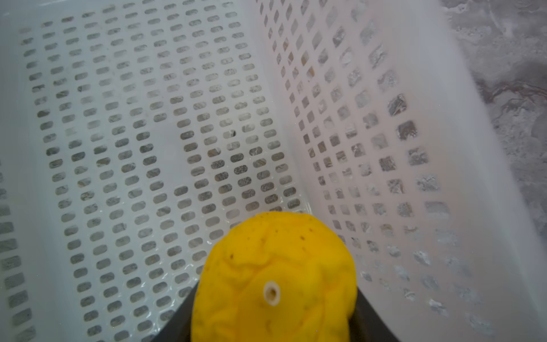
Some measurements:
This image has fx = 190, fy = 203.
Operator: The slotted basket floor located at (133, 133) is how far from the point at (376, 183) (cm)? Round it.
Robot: Roughly 17 centimetres.
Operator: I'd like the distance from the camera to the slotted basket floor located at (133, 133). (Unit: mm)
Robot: Roughly 149 millimetres.
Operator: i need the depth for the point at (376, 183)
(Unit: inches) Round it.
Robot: Roughly 4 inches.
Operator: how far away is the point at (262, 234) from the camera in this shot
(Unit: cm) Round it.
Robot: Roughly 7 centimetres.
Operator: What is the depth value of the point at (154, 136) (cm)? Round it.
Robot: Roughly 15 centimetres.
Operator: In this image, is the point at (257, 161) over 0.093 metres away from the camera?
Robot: Yep.
